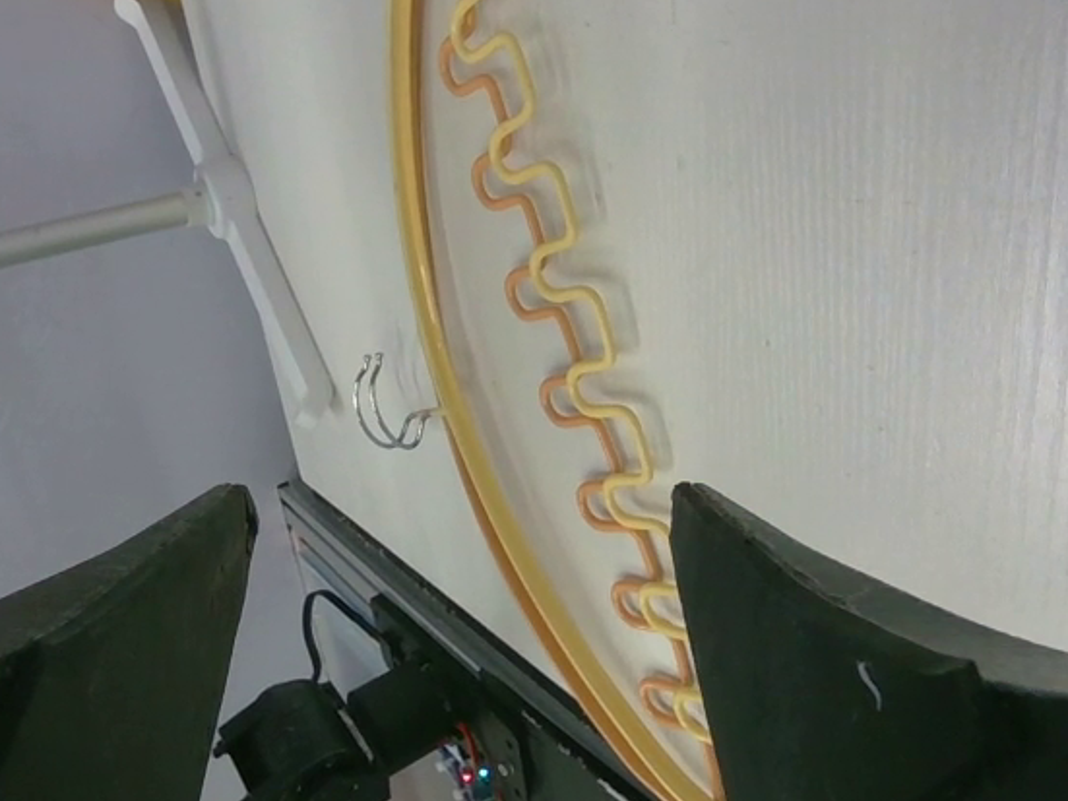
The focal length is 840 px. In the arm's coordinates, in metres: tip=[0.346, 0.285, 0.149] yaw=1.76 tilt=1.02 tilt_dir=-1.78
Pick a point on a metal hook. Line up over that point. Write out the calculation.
Metal hook: pixel (394, 439)
Where the gripper would land: (909, 312)
Gap right in the picture: about -0.292 m
Gap up in the picture: about -0.203 m
Picture right, in the arm's axes = (cos(yaw), sin(yaw)) = (cos(1.76), sin(1.76)) = (-0.188, 0.982)
Picture up, in the arm's axes = (-sin(yaw), cos(yaw)) = (-0.982, -0.188)
Move = gap right * picture right + gap up * picture up = -0.292 * (-0.188, 0.982) + (-0.203) * (-0.982, -0.188) = (0.254, -0.249) m
Target = tip + move = (0.346, 0.285) + (0.254, -0.249) = (0.600, 0.036) m
Length of the move = sqrt(0.254^2 + (-0.249)^2) = 0.356 m
Lined up to begin with (within 0.02 m)? 0.356 >= 0.02, so no
